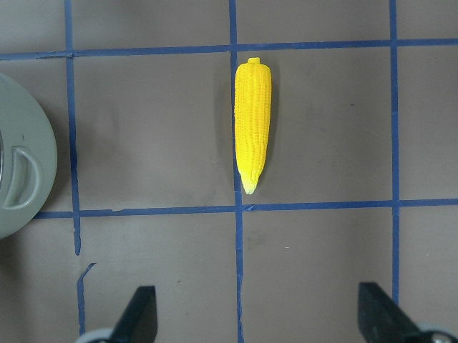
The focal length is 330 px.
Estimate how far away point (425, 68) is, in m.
0.488
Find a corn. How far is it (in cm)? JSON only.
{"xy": [253, 78], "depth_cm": 44.3}
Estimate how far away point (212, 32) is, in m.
0.485
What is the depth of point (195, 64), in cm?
48.8
